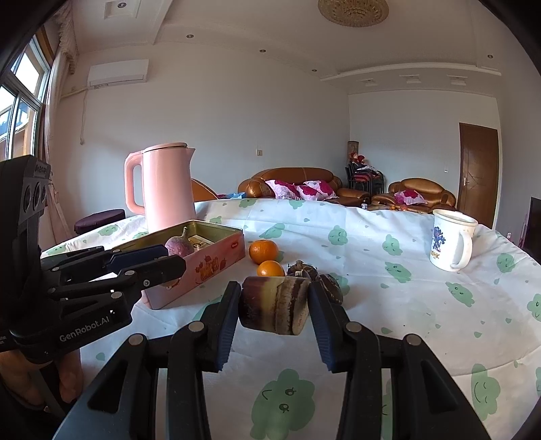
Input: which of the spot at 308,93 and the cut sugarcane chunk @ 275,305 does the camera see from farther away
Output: the spot at 308,93
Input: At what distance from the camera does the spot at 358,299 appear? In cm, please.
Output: about 23.4 centimetres
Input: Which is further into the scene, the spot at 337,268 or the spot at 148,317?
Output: the spot at 337,268
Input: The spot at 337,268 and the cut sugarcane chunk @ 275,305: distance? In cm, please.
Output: about 22.9 centimetres
